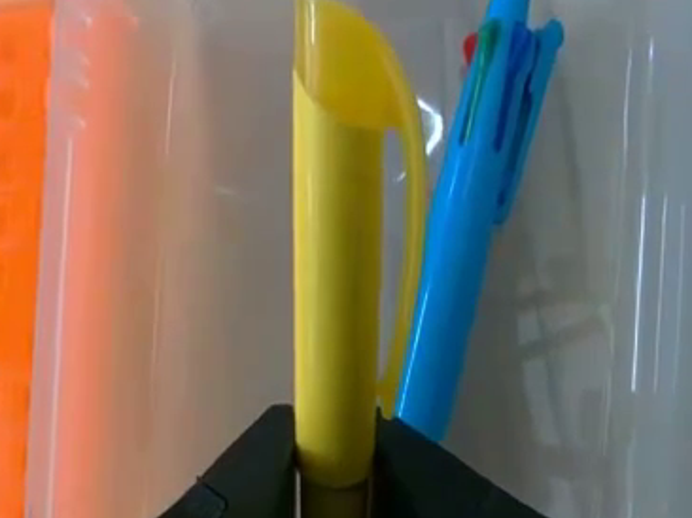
### From the camera's view, the space between the yellow pen located at (335, 271) and the blue pen located at (473, 235) lies on which side of the blue pen located at (473, 235), left or right?
left

### Would choosing the blue pen located at (473, 235) be an error if the request was for whichever of the blue pen located at (473, 235) and the yellow pen located at (335, 271) is further left in the image?
yes

### If a sonar at the camera pinged, whose echo would come back last, the blue pen located at (473, 235) or the yellow pen located at (335, 271)?
the blue pen

### Rebuilding this photo as paper cutout layers, should the blue pen located at (473, 235) be placed behind the yellow pen located at (335, 271)?
yes

